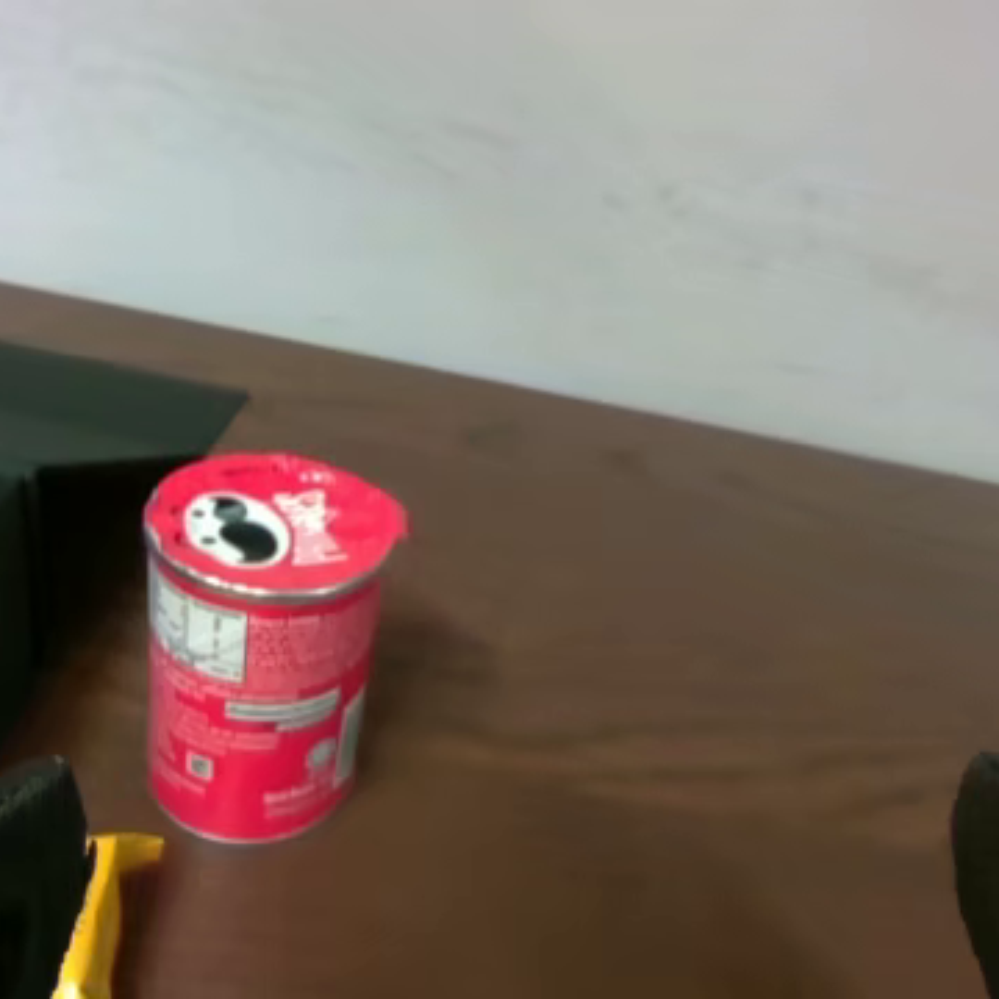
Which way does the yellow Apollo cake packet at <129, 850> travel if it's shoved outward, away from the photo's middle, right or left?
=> Left
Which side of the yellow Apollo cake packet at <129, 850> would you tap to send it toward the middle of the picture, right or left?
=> Left
